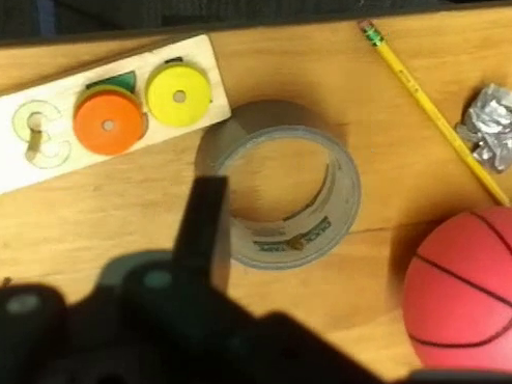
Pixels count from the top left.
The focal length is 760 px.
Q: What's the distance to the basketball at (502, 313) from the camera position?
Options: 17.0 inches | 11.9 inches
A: 17.0 inches
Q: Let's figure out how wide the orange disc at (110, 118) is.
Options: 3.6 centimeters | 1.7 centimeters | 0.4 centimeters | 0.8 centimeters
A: 3.6 centimeters
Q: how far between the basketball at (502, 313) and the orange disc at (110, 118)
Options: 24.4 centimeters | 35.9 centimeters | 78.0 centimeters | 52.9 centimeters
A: 24.4 centimeters
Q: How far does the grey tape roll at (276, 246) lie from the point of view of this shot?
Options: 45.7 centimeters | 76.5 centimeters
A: 45.7 centimeters
